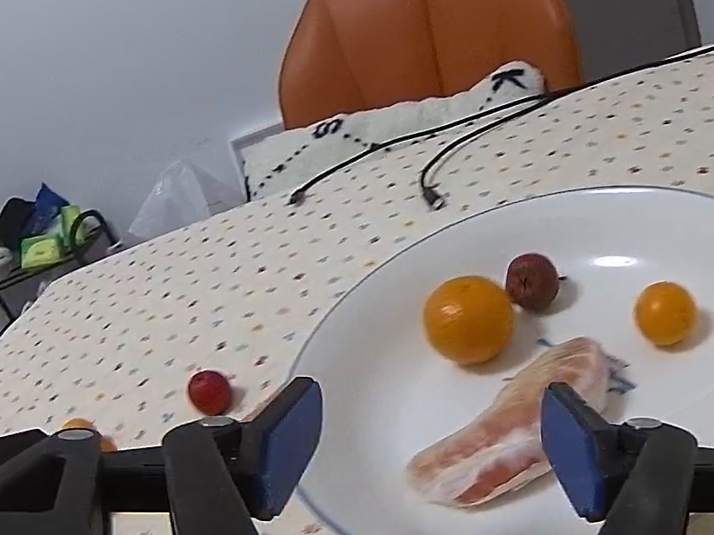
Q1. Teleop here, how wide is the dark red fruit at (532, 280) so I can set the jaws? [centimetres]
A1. 2.4 cm

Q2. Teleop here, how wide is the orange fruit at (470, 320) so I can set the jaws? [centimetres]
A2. 3.8 cm

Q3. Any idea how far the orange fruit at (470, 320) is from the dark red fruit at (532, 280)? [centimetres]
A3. 3.6 cm

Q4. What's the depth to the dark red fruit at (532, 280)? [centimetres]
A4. 28.2 cm

